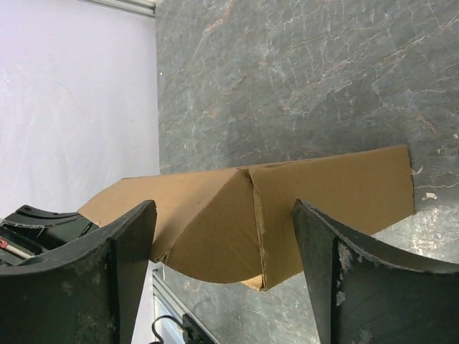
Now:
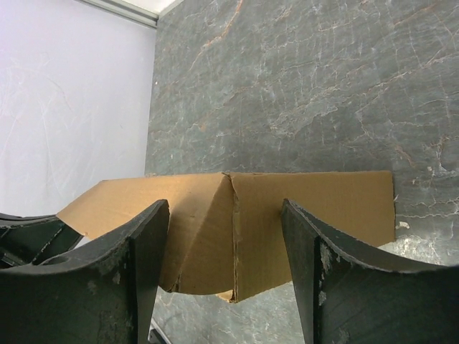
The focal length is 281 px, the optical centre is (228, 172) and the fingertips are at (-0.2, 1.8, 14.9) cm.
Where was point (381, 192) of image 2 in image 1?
[399, 167]
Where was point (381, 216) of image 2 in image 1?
[399, 191]
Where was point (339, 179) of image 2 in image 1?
[355, 160]
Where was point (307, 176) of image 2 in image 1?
[323, 162]
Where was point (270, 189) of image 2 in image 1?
[289, 179]
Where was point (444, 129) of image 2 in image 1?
out of view
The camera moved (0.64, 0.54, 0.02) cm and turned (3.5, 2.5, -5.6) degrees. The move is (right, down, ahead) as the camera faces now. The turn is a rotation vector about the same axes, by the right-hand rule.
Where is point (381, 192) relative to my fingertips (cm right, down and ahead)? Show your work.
Same point in image 1: (399, 167)
Lens distortion: small
With the camera's turn undone = (399, 167) rotated by (-3.5, -2.5, 5.6) degrees = (382, 200)
Shift in y = 200 - 192 = 8 px, too small to triangulate
Depth by eye ≈ 23.4 cm
Right of the camera ≈ 12.9 cm
Down from the camera ≈ 1.7 cm
Offset = (right, down, depth) - fingertips = (12.9, 1.7, 23.4) - (-0.2, 1.8, 14.9) = (13.1, -0.1, 8.5) cm
Between the fingers? no
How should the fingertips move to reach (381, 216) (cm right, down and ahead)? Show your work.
Same point in image 1: (399, 191)
Lens distortion: small
With the camera's turn undone = (399, 191) rotated by (-3.5, -2.5, 5.6) degrees = (380, 223)
Shift in y = 223 - 216 = 7 px, too small to triangulate
Depth by eye ≈ 23.1 cm
Right of the camera = (x - centre x) * depth / focal length = (381 - 228) * 23.1 / 281 = 12.6 cm
Down from the camera = (y - centre y) * depth / focal length = (216 - 172) * 23.1 / 281 = 3.6 cm
Offset = (right, down, depth) - fingertips = (12.6, 3.6, 23.1) - (-0.2, 1.8, 14.9) = (12.8, 1.8, 8.2) cm
Between the fingers? no
